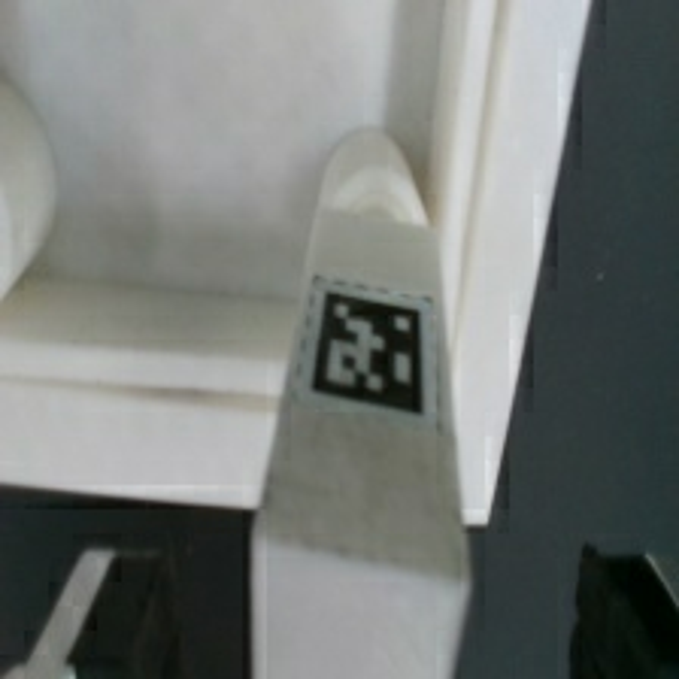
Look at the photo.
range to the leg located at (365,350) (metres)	0.092
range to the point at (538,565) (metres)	0.209
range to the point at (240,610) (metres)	0.202
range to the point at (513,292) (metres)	0.143
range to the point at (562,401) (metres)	0.190
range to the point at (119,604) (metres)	0.072
